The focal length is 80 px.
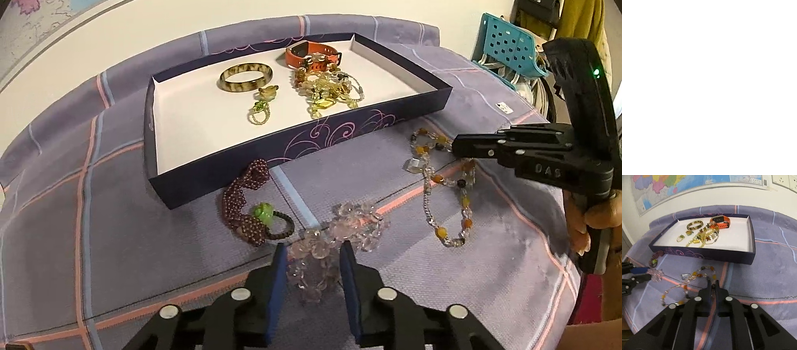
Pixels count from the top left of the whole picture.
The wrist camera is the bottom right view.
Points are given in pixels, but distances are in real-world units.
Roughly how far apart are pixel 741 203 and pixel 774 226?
169 millimetres

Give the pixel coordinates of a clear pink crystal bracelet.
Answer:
(656,275)

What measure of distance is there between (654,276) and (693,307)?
156mm

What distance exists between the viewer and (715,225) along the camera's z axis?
22.3 centimetres

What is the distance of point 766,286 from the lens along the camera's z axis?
0.354 ft

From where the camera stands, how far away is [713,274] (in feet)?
0.48

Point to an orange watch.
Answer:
(721, 222)

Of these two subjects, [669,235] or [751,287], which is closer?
[751,287]

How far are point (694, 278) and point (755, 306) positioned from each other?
111 millimetres

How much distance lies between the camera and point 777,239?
169 mm

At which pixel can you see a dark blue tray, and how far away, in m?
(750, 257), 0.125 m

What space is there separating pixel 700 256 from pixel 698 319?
117mm

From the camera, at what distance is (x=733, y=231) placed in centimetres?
21.8

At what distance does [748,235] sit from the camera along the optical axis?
196 mm

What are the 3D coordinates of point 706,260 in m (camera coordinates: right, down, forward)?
(-0.006, -0.003, 0.168)

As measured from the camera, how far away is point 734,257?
0.14m

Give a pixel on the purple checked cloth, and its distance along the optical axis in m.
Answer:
(779, 269), 0.119 m

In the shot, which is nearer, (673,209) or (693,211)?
(693,211)

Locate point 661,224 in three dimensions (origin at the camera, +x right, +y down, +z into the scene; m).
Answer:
(-0.339, -0.259, 0.462)

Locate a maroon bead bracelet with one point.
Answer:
(656,257)

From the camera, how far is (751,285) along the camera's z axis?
0.386 feet

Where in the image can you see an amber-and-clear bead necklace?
[687,282]

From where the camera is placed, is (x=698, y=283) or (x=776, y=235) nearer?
(x=698, y=283)
